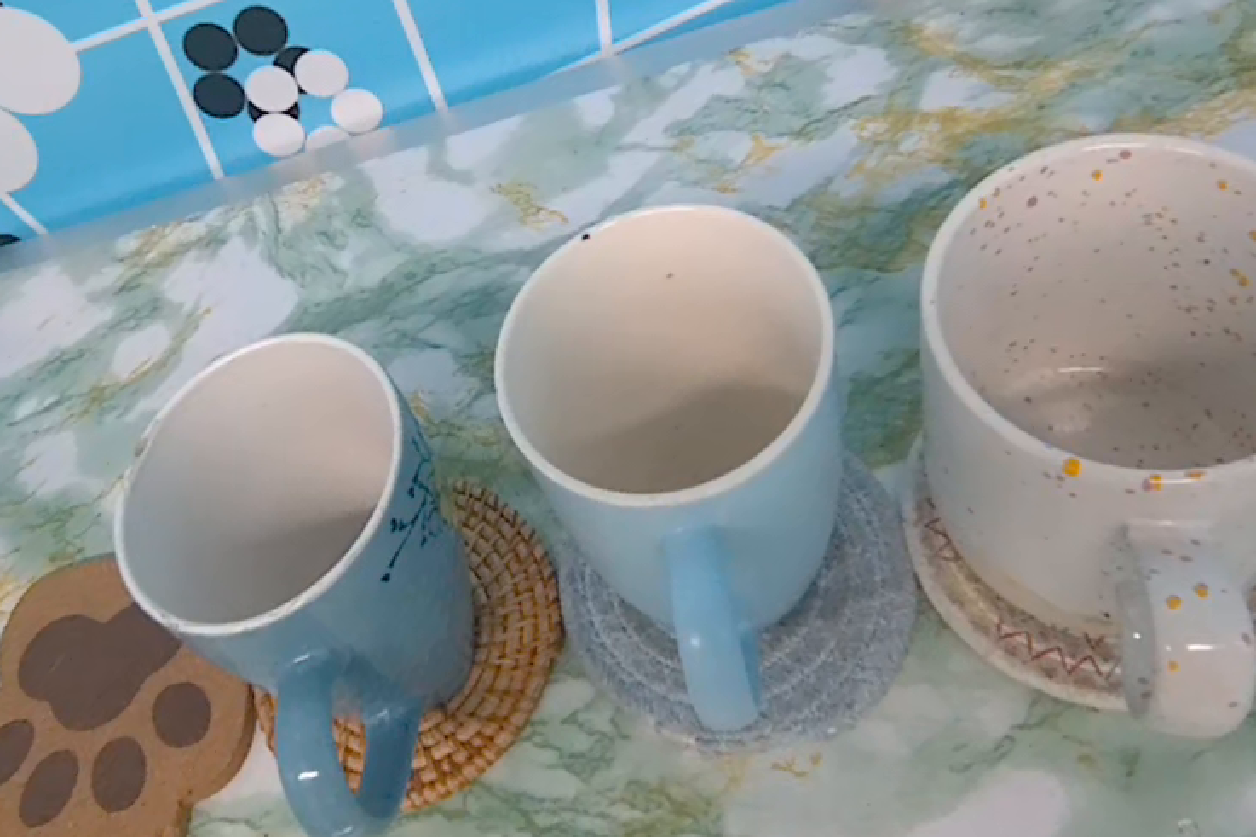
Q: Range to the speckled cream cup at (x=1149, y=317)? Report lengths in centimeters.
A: 31.5
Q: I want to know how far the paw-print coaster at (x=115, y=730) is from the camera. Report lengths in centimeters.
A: 39.0
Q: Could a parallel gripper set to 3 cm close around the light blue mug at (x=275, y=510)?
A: No
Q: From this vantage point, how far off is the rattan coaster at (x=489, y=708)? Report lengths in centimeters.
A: 35.3
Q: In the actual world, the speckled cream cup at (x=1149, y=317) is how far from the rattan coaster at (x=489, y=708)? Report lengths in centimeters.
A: 21.6
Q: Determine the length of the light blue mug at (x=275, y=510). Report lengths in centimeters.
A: 11.3
